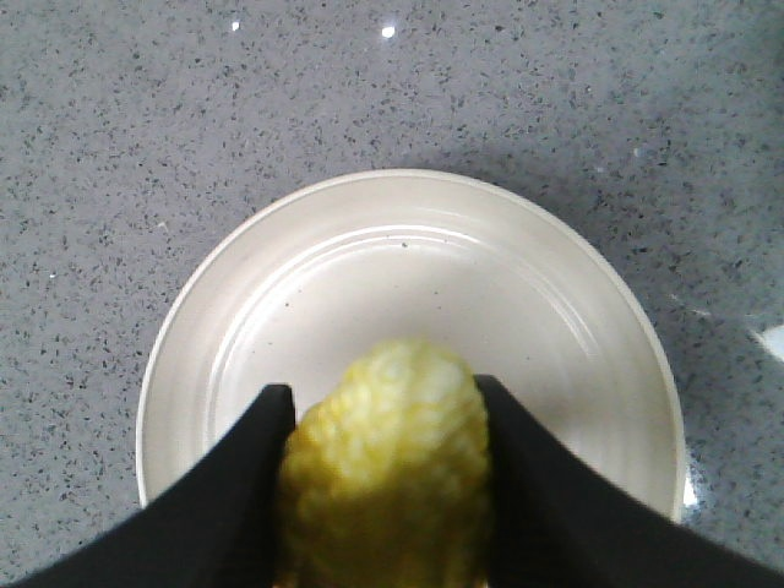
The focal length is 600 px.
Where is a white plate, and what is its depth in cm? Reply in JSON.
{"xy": [360, 260], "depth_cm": 23.8}
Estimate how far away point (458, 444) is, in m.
0.098
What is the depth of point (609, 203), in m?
0.232
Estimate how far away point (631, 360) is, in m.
0.205
